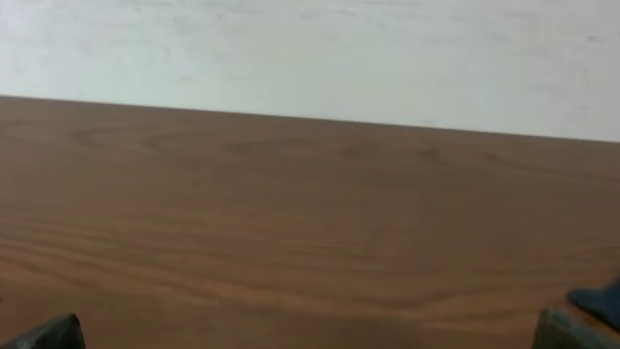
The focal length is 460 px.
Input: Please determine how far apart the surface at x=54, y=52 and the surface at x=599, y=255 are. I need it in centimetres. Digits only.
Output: 66.0
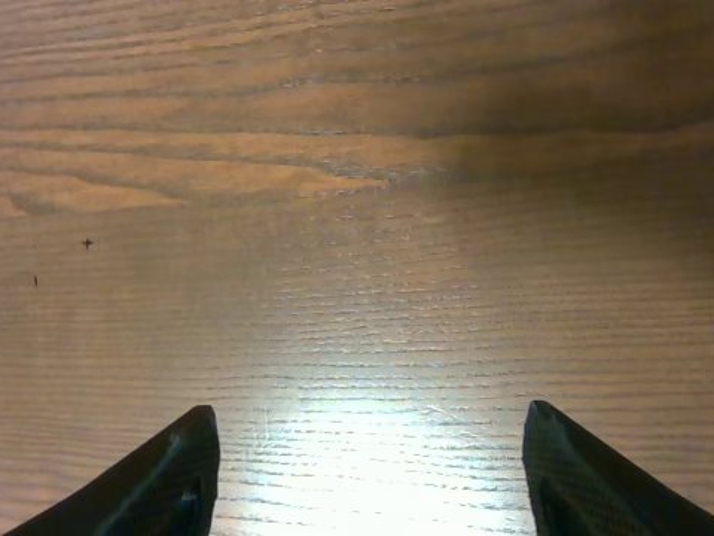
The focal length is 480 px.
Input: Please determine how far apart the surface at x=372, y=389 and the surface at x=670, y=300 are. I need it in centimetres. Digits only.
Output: 13.2
